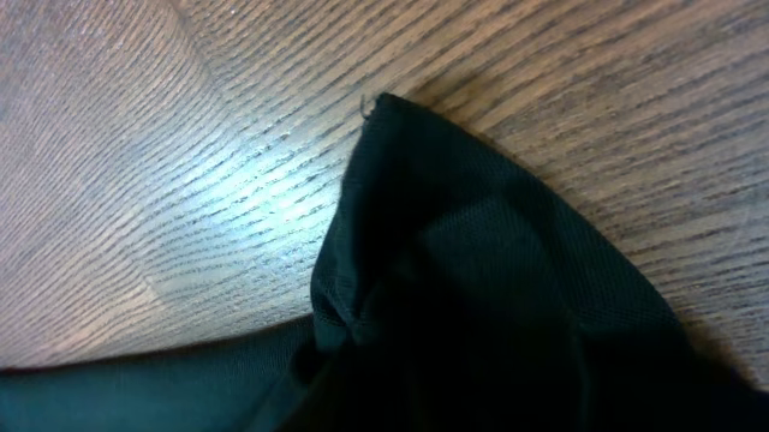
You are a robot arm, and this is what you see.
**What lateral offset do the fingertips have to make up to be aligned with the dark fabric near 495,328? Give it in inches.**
right by 1.1 inches

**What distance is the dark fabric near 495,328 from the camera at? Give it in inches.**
3.6 inches

